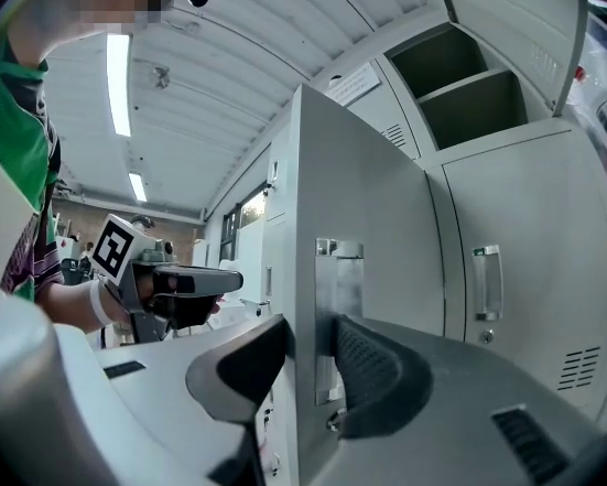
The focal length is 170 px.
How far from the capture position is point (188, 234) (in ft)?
13.72

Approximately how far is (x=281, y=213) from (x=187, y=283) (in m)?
0.45

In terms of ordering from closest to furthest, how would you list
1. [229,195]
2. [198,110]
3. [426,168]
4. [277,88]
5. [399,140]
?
[426,168], [399,140], [277,88], [198,110], [229,195]

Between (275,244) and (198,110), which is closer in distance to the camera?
(275,244)

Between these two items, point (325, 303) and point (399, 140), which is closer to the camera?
point (325, 303)

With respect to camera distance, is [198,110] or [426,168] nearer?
[426,168]

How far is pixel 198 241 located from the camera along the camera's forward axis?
3724mm

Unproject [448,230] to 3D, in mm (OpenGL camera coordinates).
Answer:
(228, 16, -211)

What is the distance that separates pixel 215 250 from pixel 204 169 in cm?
211.0

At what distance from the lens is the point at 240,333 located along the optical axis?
7.5 cm

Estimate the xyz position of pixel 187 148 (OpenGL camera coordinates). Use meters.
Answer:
(-1.765, 1.410, -2.011)

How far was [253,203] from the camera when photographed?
2.91 metres

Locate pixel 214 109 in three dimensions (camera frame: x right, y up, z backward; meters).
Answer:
(-1.037, 1.512, -1.450)

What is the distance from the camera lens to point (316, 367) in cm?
9.8

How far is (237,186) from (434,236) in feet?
10.15

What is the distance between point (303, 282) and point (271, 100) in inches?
81.25

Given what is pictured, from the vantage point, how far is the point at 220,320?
5.160 feet

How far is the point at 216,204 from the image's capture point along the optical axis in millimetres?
3639

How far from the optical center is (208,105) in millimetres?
1377

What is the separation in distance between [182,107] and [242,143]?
0.93 meters

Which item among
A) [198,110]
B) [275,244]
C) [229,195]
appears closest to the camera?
[275,244]

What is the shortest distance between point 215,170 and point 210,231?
190.2cm

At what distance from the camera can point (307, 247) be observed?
10.1 centimetres
